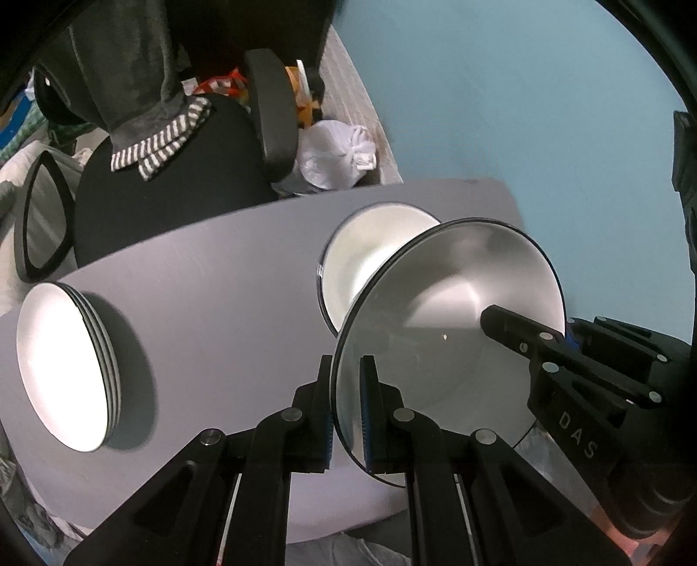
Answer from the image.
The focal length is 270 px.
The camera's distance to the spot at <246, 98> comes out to 57.5 cm.
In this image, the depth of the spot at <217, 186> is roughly 41.8 cm.
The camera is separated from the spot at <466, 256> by 12.2 cm.
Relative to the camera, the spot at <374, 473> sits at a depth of 6.6 cm.
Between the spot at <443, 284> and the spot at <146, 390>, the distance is 27.2 cm.
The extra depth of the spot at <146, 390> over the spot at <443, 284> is 5.9 cm.
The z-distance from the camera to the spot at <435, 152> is 41.6 cm.
